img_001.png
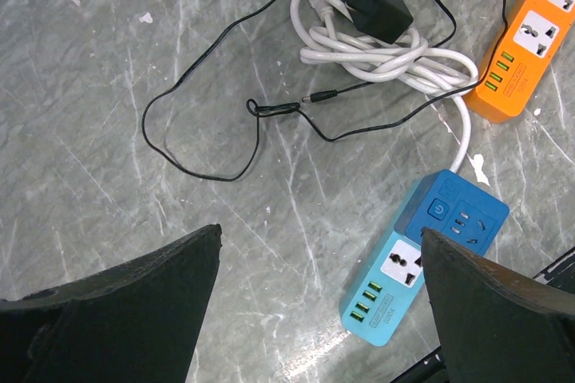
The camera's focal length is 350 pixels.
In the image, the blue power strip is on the right.
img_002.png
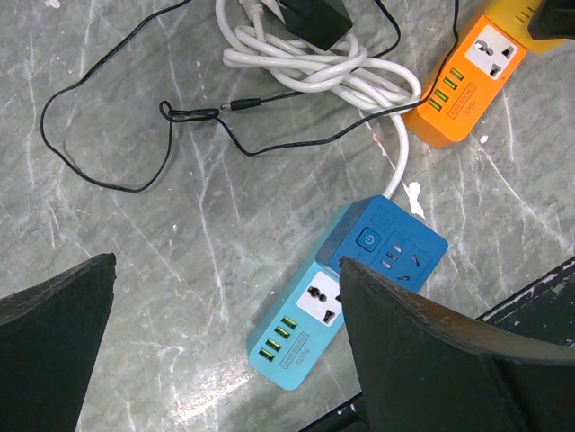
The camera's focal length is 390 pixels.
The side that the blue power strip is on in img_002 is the right.
